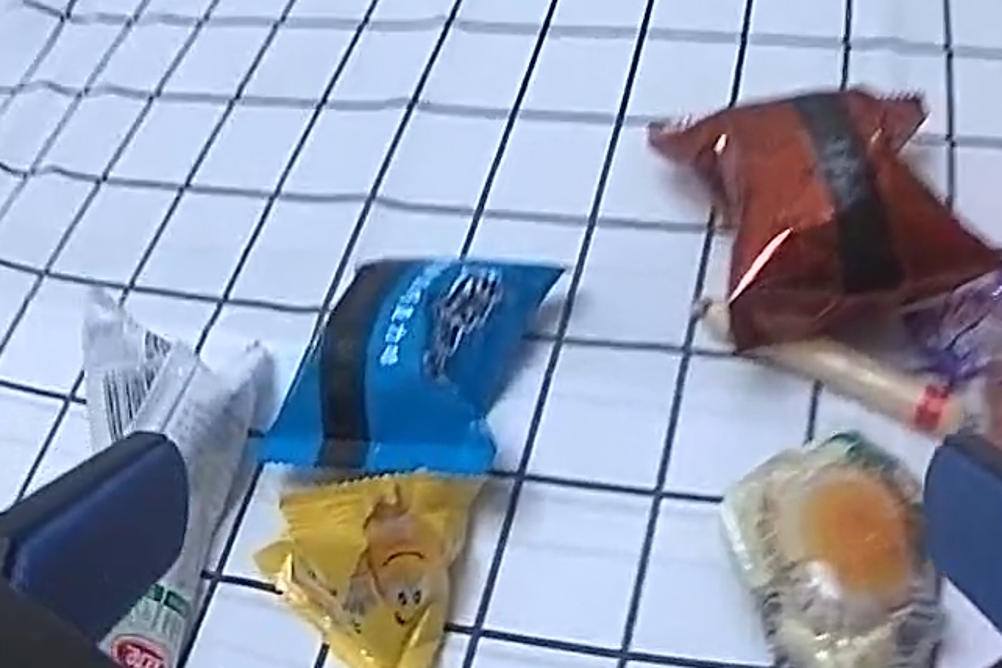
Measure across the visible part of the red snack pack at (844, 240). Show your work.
True span ≈ 6.5 cm
Edges: (785, 99), (876, 317)
Span in pixels = √((876 − 785)² + (317 − 99)²) = 236 px
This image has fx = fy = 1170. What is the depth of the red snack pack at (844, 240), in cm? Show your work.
Depth = focal length × true span ÷ span in pixels = 1170 × 6.5 ÷ 236 = 32.2 cm
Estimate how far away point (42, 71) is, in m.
0.472
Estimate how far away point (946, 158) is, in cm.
37.1
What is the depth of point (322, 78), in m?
0.440
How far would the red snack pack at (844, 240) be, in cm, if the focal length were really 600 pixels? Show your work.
Depth = focal length × true span ÷ span in pixels = 600 × 6.5 ÷ 236 = 16.5 cm
